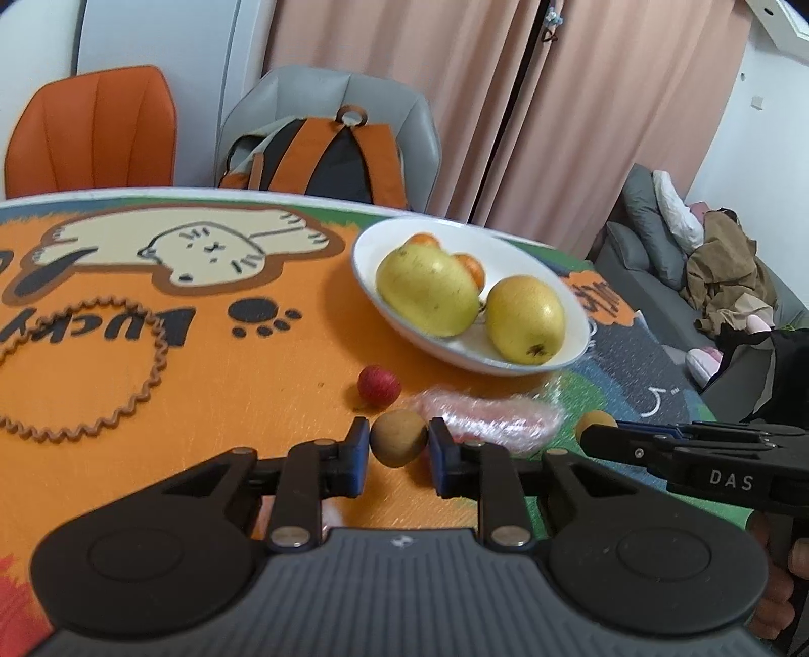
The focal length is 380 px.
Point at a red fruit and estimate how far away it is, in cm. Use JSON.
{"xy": [377, 384], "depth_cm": 21.3}
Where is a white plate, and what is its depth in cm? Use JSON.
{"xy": [380, 233], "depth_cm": 31.9}
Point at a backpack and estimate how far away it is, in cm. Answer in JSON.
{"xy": [341, 158], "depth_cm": 64.9}
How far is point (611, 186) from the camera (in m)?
1.689
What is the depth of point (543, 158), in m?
1.500
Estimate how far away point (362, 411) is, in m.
0.220
